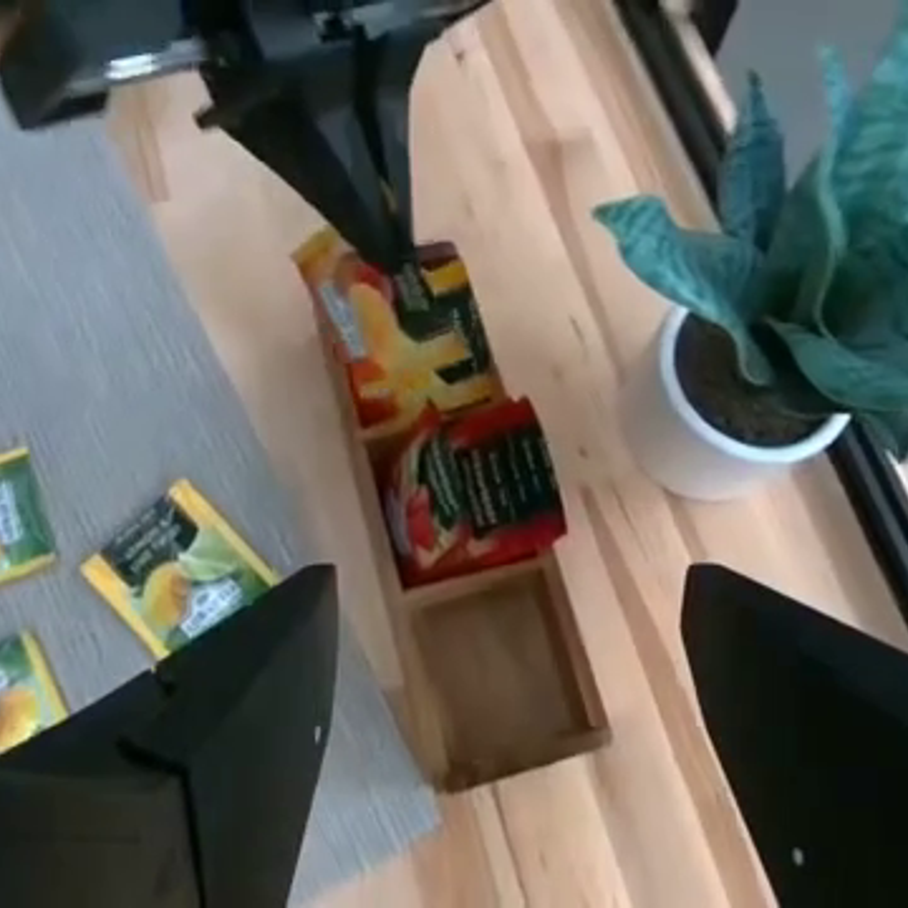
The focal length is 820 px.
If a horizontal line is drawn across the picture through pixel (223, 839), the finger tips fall above it.
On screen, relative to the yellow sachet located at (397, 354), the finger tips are lower.
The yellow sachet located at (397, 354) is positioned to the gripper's left.
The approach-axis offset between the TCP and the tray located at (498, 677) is 22.9 cm.
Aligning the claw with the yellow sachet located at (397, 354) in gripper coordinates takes 3.3 cm to the left and 3.5 cm down.
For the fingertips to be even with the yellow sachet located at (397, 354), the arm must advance 28.6 cm.
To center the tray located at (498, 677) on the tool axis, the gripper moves 1.5 cm to the right and 17.8 cm down.
